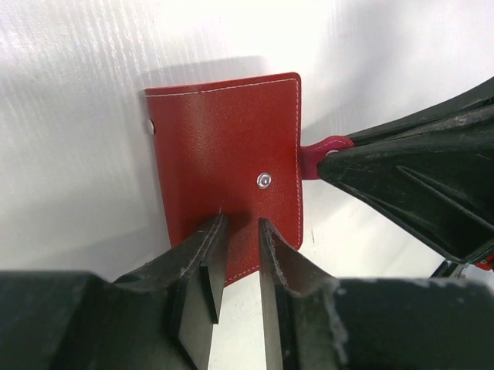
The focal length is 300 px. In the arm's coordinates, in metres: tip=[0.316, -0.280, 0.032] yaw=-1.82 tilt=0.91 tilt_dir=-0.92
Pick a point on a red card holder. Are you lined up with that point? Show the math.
Red card holder: pixel (225, 132)
Going straight down, the gripper lands at: (232, 221)
Offset right in the image ≈ -0.006 m
Offset up in the image ≈ 0.045 m
Image right, in the arm's axes = (cos(yaw), sin(yaw)) = (cos(-1.82), sin(-1.82)) = (-0.247, -0.969)
Image up, in the arm's axes = (-sin(yaw), cos(yaw)) = (0.969, -0.247)
Move = offset right × image right + offset up × image up = -0.006 × (-0.247, -0.969) + 0.045 × (0.969, -0.247) = (0.045, -0.005) m
New position = tip + move = (0.316, -0.280) + (0.045, -0.005) = (0.361, -0.285) m
Distance to move = √(0.045² + (-0.005)²) = 0.045 m
Lined up (within 0.02 m)? 0.045 ≥ 0.02, so no
